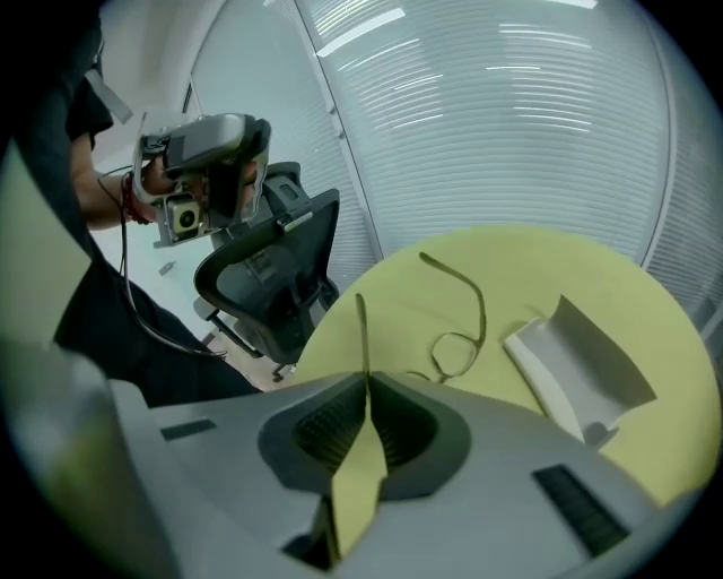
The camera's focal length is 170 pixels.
what is distance of pixel [290, 240] to the camera -> 470mm.
Estimate the real-world distance between pixel [479, 171] and pixel [379, 288]. -> 466mm.
how far away is pixel [516, 274] from the camera in this shot -> 253mm.
Depth-wise, which is further back, pixel [379, 288] or pixel [426, 350]? -> Pixel [379, 288].
How far does pixel [426, 350] sit from pixel [433, 319]? -> 53mm.
Does pixel [479, 171] sit beyond the 300mm mark from the camera? -> Yes.
please estimate depth for pixel [296, 197] -> 342mm.
How far back from the lens is pixel [433, 319]? -> 242mm.
